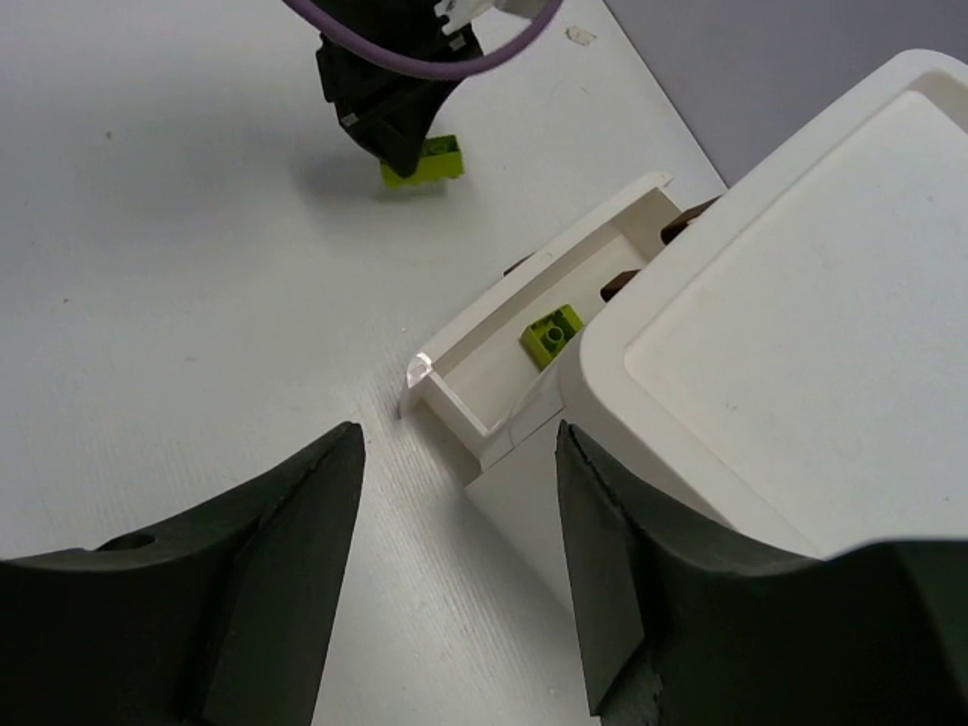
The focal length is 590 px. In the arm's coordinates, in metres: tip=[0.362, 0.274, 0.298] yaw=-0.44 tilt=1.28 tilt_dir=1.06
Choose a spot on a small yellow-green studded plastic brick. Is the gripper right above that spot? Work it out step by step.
Small yellow-green studded plastic brick: at (549, 333)
Spot straight below the gripper: (388, 544)
Offset right in the picture ≈ 0.111 m
Offset up in the picture ≈ 0.156 m
Picture right, in the arm's axes = (cos(yaw), sin(yaw)) = (cos(-0.44), sin(-0.44)) = (0.905, -0.426)
Picture up, in the arm's axes = (-sin(yaw), cos(yaw)) = (0.426, 0.905)
Move = offset right × picture right + offset up × picture up = 0.111 × (0.905, -0.426) + 0.156 × (0.426, 0.905) = (0.167, 0.094) m
New position = tip + move = (0.362, 0.274) + (0.167, 0.094) = (0.529, 0.368) m
Distance to move = √(0.167² + 0.094²) = 0.192 m
Lined up (within 0.02 m)? 0.192 ≥ 0.02, so no
